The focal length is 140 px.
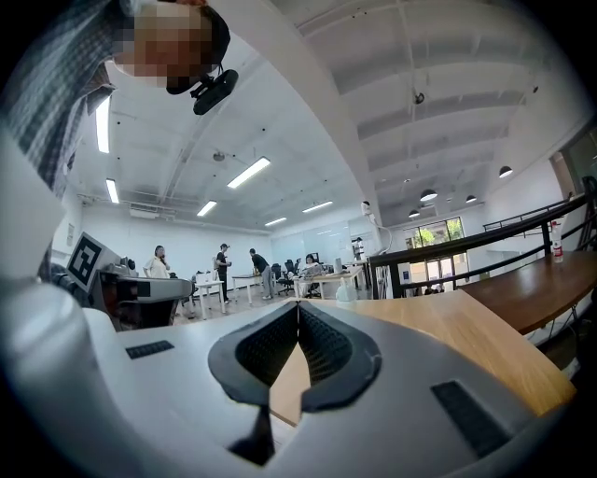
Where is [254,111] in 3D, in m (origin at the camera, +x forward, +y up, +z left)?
(1.983, 2.206, 0.797)

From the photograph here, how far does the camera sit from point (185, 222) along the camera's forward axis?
4440mm

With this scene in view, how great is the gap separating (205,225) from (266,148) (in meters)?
4.01

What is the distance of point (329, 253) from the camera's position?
18.245 ft

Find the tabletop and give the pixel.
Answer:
(448,337)

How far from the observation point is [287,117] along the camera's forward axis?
2.23m

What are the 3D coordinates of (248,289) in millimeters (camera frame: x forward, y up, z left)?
(3719, -1551, 1419)

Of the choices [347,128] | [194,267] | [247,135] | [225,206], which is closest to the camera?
[347,128]

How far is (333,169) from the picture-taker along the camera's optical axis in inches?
163.96

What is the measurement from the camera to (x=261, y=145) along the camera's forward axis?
112.63 inches

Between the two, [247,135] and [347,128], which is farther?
[247,135]

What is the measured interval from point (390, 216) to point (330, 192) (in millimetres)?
3079

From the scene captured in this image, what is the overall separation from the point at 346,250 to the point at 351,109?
178.19 inches

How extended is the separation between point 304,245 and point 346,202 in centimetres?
254.6

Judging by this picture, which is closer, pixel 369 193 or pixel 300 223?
pixel 369 193

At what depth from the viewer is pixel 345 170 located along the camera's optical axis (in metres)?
4.27

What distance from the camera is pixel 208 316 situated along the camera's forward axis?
8.383ft

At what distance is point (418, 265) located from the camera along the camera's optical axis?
5.92 meters
